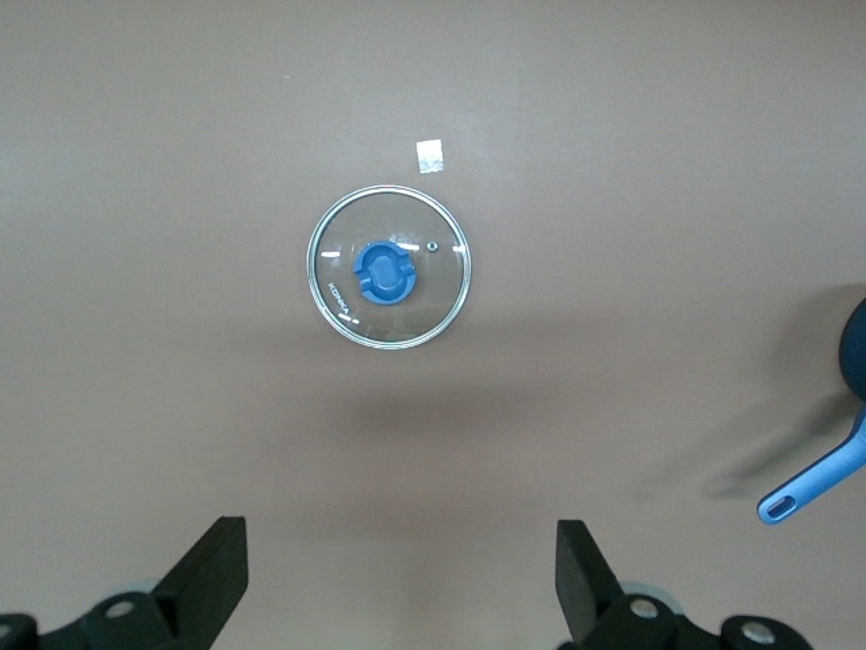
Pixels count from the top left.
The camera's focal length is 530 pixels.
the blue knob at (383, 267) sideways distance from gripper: left: 4.1 centimeters
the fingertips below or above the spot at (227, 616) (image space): above
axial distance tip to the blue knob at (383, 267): 34.7 centimeters
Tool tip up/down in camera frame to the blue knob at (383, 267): up
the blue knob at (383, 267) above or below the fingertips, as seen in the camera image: above
